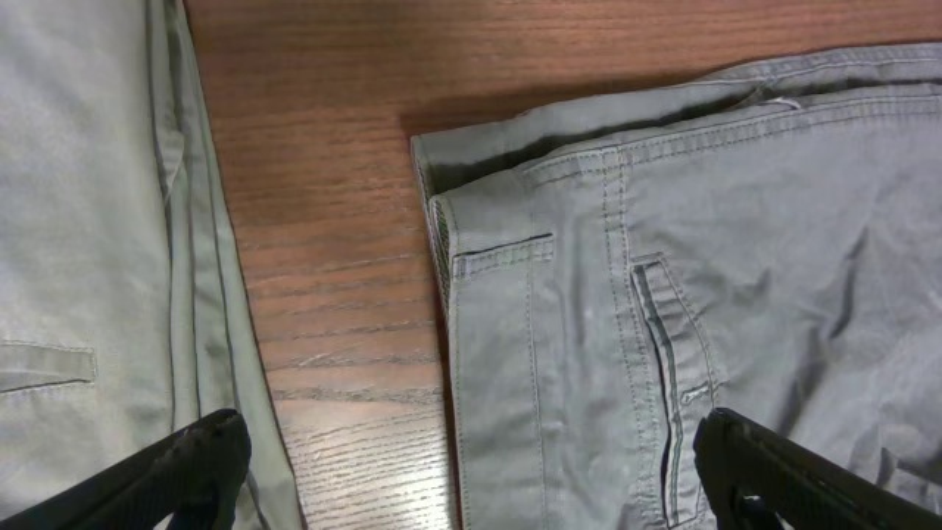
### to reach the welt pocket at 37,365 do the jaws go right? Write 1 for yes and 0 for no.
0

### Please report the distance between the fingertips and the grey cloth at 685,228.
roughly 17.4cm

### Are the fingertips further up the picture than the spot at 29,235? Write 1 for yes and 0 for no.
0

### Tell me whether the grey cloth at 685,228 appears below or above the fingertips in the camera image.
above

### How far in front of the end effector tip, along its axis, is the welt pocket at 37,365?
roughly 6.6cm

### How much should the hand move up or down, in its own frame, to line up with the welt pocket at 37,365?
down 3.5cm

